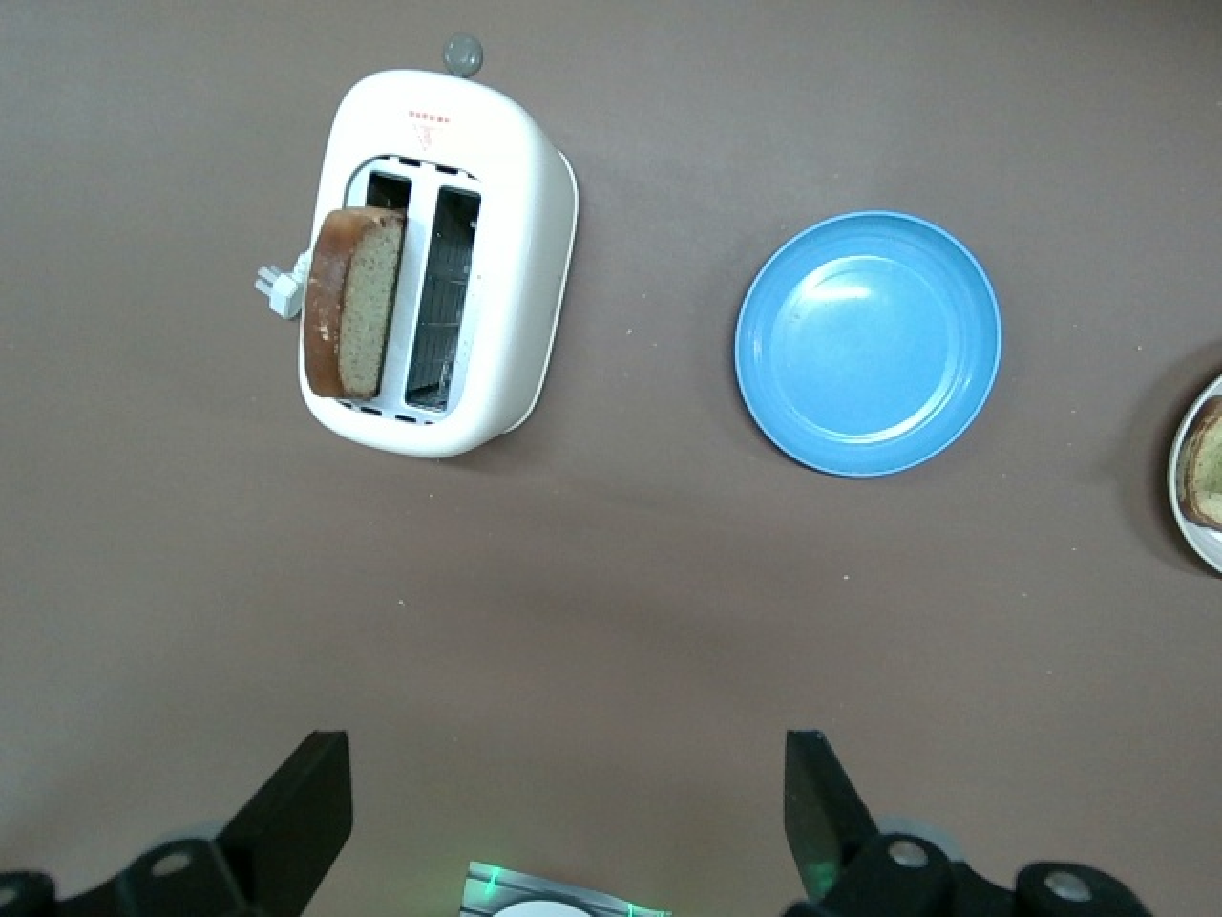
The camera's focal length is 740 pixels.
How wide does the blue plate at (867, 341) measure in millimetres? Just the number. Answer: 199
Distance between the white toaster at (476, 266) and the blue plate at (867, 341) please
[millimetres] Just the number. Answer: 310
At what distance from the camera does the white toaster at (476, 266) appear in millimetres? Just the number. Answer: 425
